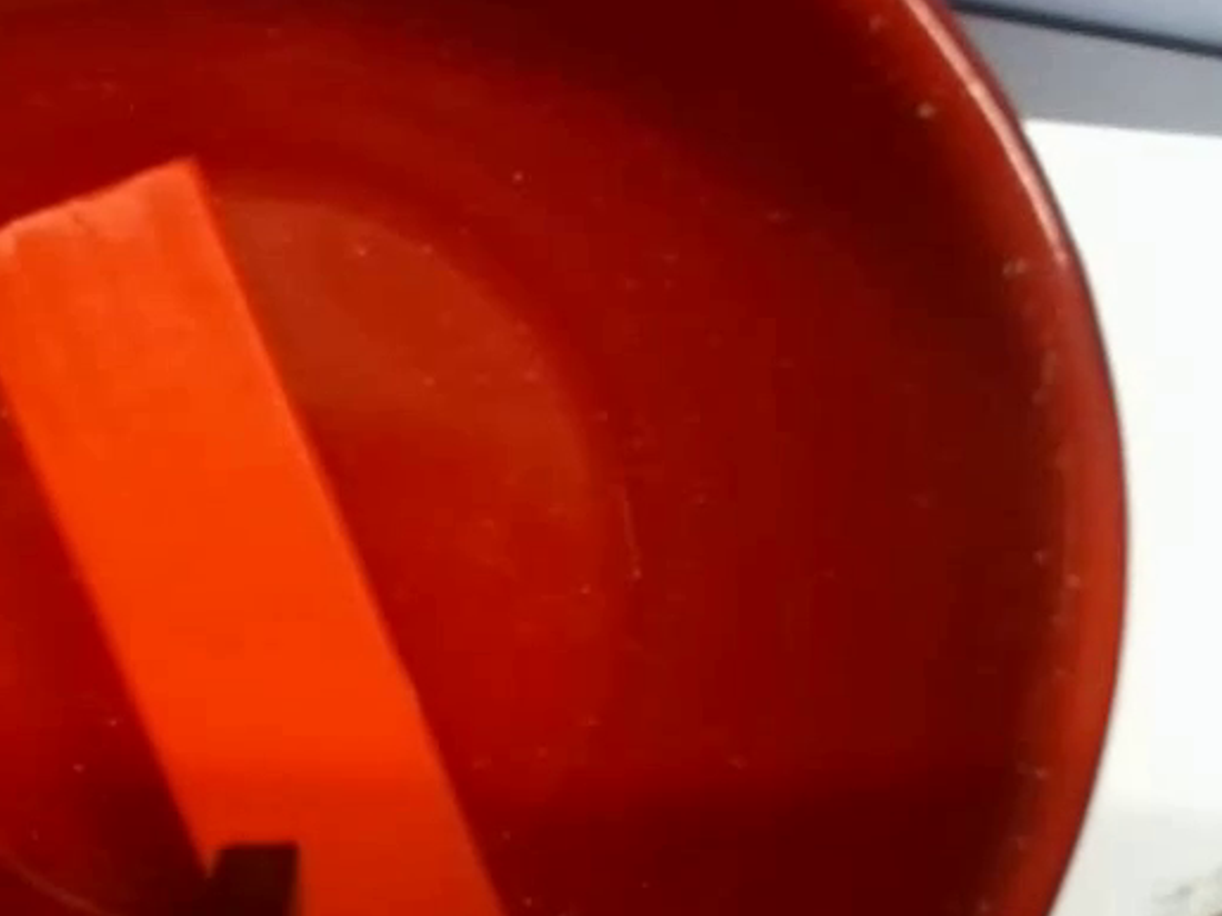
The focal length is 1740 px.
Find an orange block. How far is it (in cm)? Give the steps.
Location: (98, 293)
Opposite edges: (109, 641), (350, 541)
Size in pixels = sqrt((350 - 109)^2 + (641 - 541)^2) = 261 px
Physical size: about 2.8 cm
Distance = focal length * physical size / size in pixels = 1740 * 2.8 / 261 = 18.7 cm
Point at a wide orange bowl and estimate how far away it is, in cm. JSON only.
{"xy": [582, 107], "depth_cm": 17.5}
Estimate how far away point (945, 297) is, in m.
0.165
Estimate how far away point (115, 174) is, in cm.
18.2
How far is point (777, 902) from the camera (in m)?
0.188
